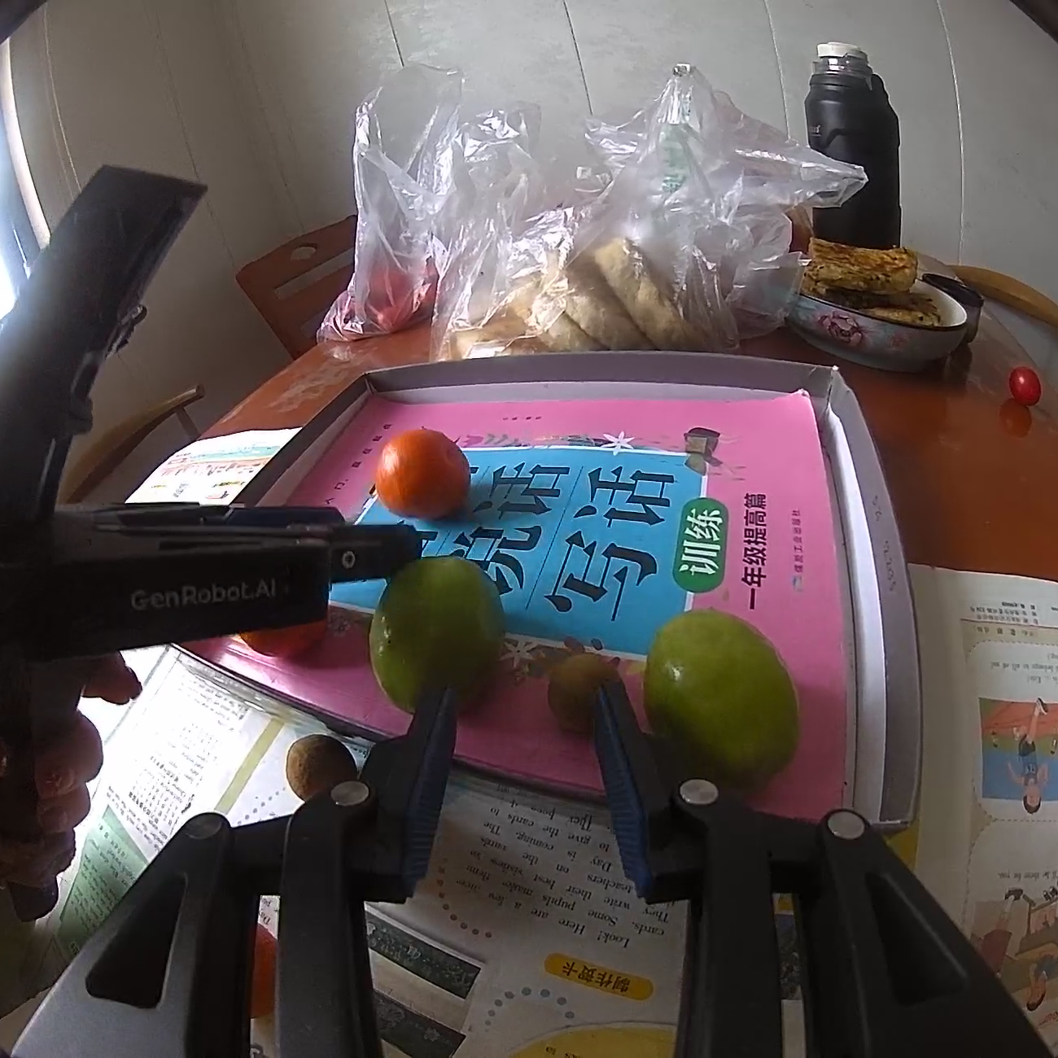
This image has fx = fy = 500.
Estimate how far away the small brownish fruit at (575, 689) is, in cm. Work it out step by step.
Actual size ≈ 2.4 cm
Edge pixels: (559, 722), (595, 653)
Size in pixels = √((595 - 559)² + (722 - 653)²) = 78 px
Distance = focal length · actual size / size in pixels = 500 · 2.4 / 78 = 15.4 cm
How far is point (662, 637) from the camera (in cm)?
13.0
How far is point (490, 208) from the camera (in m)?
0.280
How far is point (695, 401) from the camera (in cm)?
25.5
